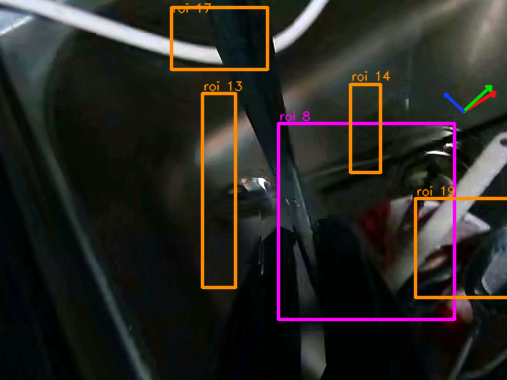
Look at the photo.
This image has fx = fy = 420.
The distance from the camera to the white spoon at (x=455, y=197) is 298 mm.
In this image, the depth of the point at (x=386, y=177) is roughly 386 mm.
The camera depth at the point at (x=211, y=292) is 342 mm.
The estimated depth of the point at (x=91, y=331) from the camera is 169 mm.
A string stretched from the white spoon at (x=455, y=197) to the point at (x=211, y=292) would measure 201 mm.
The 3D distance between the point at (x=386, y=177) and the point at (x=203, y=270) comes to 187 mm.
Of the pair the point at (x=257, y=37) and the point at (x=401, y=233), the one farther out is the point at (x=401, y=233).
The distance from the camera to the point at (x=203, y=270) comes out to 351 mm.
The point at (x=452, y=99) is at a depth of 402 mm.
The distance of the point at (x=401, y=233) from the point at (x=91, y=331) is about 225 mm.
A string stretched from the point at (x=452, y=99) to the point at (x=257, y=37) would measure 374 mm.
